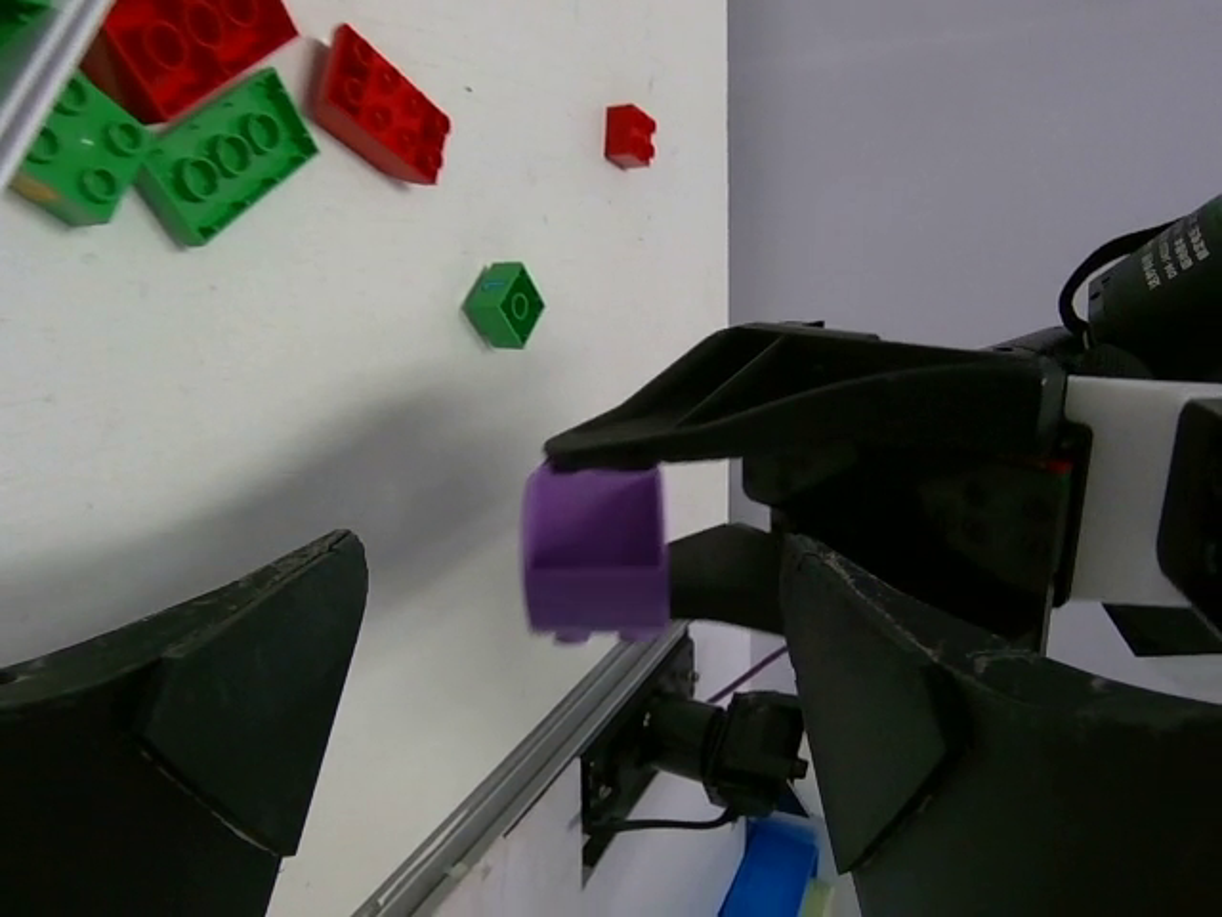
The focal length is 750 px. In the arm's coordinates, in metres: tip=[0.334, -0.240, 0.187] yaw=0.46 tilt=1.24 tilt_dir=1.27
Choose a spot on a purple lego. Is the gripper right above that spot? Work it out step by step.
Purple lego: pixel (596, 574)
Spot straight below the gripper: (78, 485)
Error right in the image ≈ 0.022 m
Error up in the image ≈ -0.011 m
Image right, in the arm's axes = (cos(yaw), sin(yaw)) = (cos(0.46), sin(0.46)) = (0.896, 0.444)
Image up, in the arm's axes = (-sin(yaw), cos(yaw)) = (-0.444, 0.896)
Move = error right · image right + error up · image up = 0.022 · (0.896, 0.444) + (-0.011) · (-0.444, 0.896) = (0.025, 0.000) m
Goal = tip + move = (0.334, -0.240) + (0.025, 0.000) = (0.359, -0.240) m
Length of the move = √(0.025² + 0.000²) = 0.025 m
Lined up (within 0.02 m)? 0.025 ≥ 0.02, so no
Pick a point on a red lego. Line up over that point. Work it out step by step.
Red lego: pixel (367, 104)
Spot straight below the gripper: (78, 485)
Error right in the image ≈ 0.103 m
Error up in the image ≈ 0.136 m
Image right, in the arm's axes = (cos(yaw), sin(yaw)) = (cos(0.46), sin(0.46)) = (0.896, 0.444)
Image up, in the arm's axes = (-sin(yaw), cos(yaw)) = (-0.444, 0.896)
Move = error right · image right + error up · image up = 0.103 · (0.896, 0.444) + 0.136 · (-0.444, 0.896) = (0.032, 0.168) m
Goal = tip + move = (0.334, -0.240) + (0.032, 0.168) = (0.366, -0.072) m
Length of the move = √(0.032² + 0.168²) = 0.171 m
Lined up before the move (within 0.02 m)? 0.171 ≥ 0.02, so no
